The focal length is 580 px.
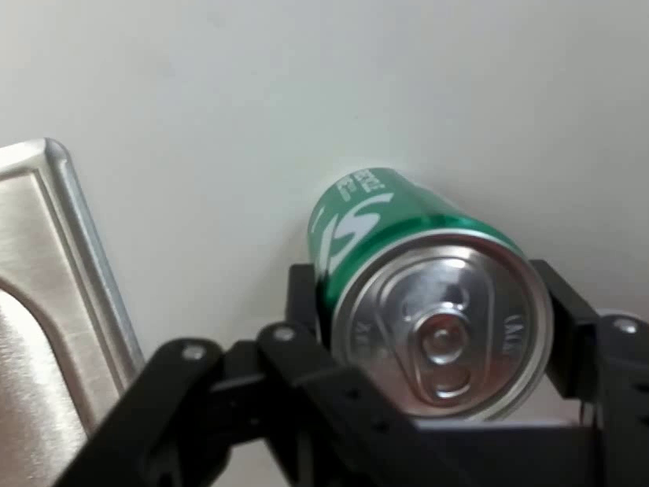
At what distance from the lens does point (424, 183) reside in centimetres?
24.0

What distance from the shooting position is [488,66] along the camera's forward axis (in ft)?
0.753

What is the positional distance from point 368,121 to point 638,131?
0.368ft

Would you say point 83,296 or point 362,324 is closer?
point 362,324

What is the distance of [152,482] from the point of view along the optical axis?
0.086m

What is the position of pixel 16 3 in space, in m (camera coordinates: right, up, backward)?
(-0.114, 0.089, -0.211)

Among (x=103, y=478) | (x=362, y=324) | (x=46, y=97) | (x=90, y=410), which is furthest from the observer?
(x=90, y=410)

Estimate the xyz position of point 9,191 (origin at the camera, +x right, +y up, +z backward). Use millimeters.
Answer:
(-124, 21, -226)

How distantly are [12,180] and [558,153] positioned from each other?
0.723 ft

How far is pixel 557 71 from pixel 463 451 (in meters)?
0.187

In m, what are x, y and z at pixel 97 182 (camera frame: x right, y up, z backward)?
(-0.091, 0.024, -0.230)

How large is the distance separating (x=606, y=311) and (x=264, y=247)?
0.155m

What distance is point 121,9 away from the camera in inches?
8.42

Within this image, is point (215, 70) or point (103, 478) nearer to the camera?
point (103, 478)

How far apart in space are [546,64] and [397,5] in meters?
0.064

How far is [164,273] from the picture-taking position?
0.793 feet

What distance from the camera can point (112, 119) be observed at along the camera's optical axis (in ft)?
0.735

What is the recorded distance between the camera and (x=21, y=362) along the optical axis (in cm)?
24.6

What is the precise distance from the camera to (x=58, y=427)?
0.838ft

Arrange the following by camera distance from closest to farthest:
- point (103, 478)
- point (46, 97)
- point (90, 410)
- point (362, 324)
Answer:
point (103, 478), point (362, 324), point (46, 97), point (90, 410)

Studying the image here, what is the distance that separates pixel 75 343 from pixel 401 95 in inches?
6.75

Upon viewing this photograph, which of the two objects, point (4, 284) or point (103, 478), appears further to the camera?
point (4, 284)

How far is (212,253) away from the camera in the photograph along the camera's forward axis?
24.1 centimetres
